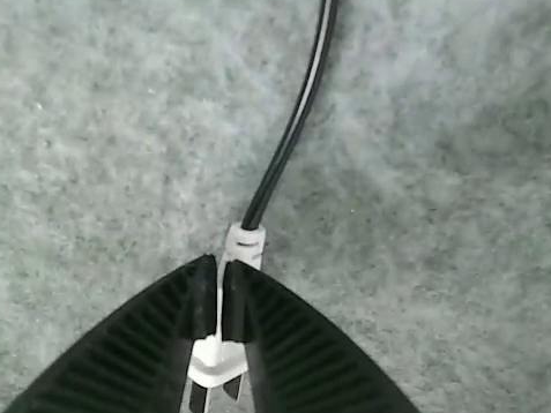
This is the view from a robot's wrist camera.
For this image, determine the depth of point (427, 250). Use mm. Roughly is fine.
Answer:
130
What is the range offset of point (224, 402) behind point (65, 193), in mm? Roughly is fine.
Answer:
36
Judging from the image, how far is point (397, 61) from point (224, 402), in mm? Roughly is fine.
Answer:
111
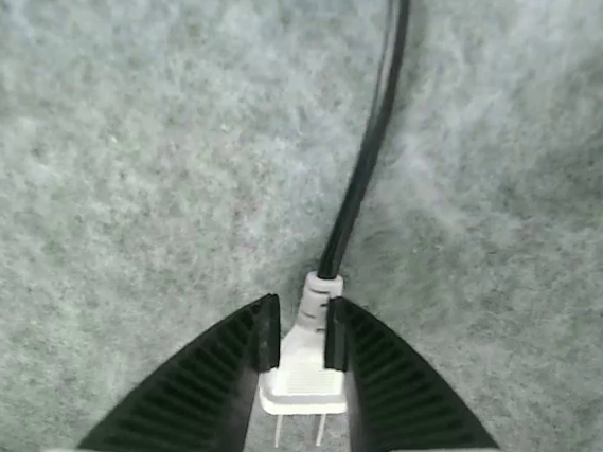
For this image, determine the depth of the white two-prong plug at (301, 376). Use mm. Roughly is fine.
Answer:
125
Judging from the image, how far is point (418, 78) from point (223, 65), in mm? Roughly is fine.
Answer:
40
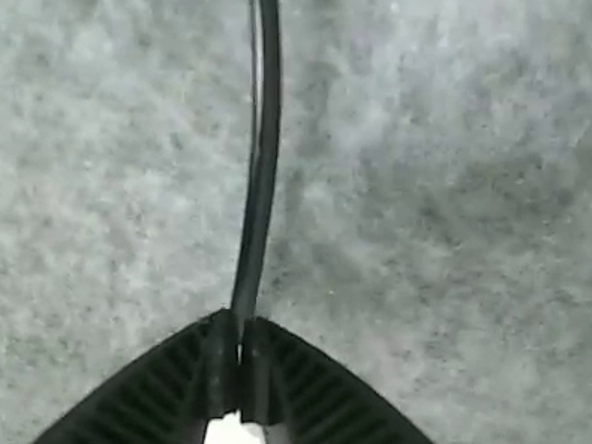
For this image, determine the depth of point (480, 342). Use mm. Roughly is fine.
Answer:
143
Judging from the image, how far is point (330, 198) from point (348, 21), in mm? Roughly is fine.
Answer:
33
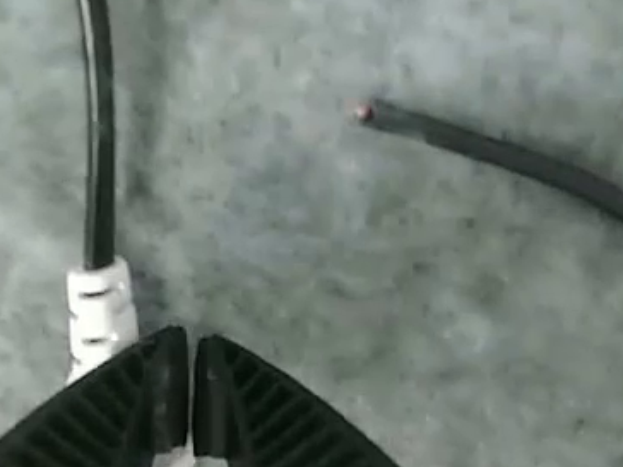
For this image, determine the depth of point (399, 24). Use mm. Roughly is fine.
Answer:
106
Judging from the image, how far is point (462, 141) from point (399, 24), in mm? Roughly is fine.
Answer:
19
